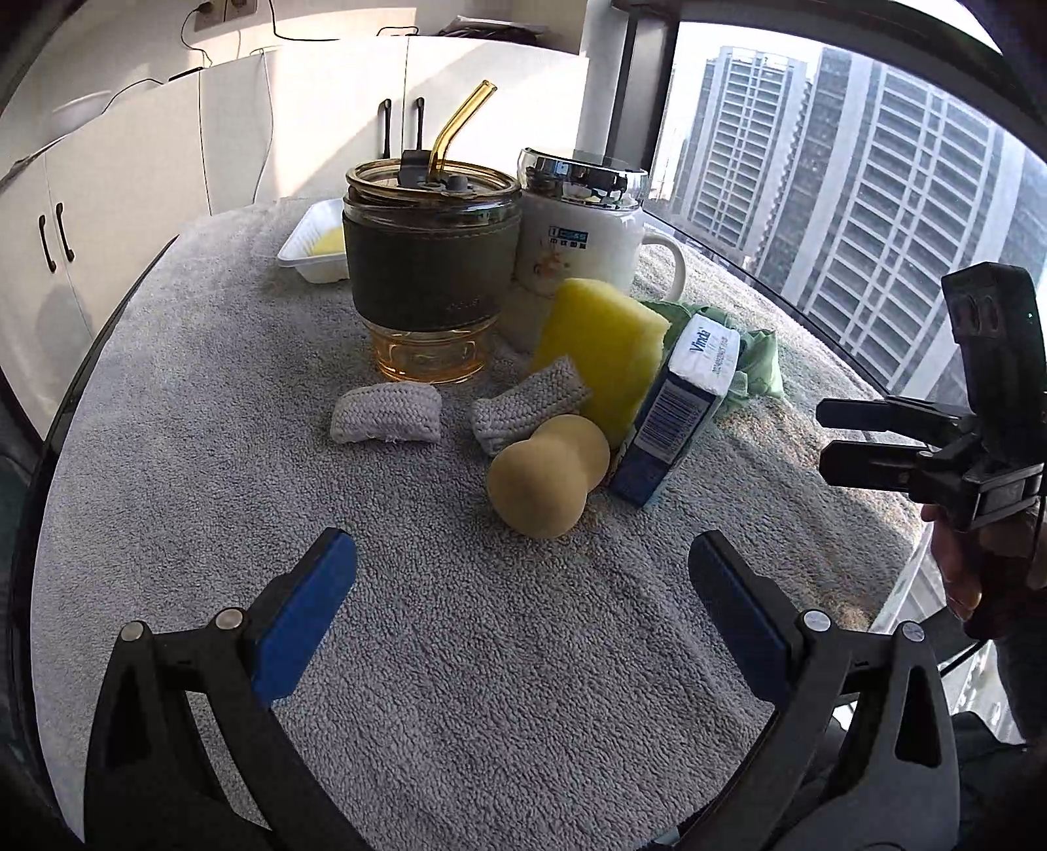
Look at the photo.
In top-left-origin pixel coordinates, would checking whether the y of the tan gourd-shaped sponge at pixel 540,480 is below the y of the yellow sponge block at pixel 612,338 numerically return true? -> no
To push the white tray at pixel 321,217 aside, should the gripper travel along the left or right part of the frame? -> left
